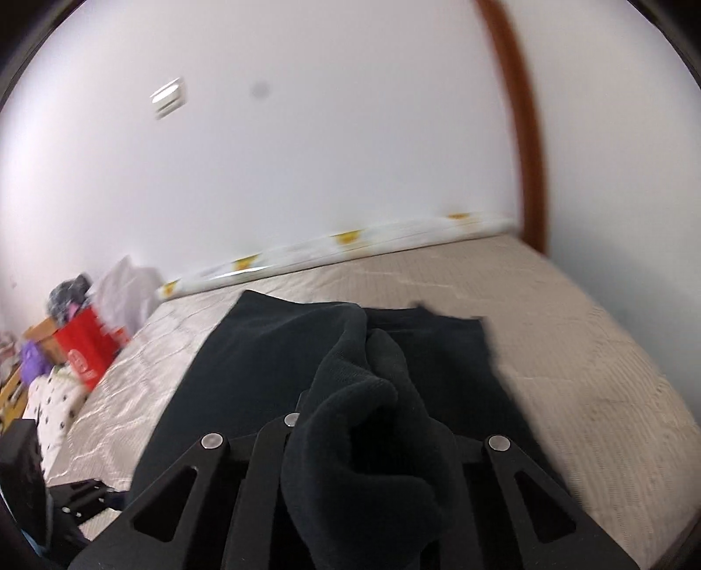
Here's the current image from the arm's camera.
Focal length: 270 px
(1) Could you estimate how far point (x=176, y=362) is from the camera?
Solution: 33.5 cm
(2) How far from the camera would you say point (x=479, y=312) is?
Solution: 32.2 cm
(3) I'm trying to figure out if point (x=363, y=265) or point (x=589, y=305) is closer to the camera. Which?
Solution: Point (x=589, y=305)
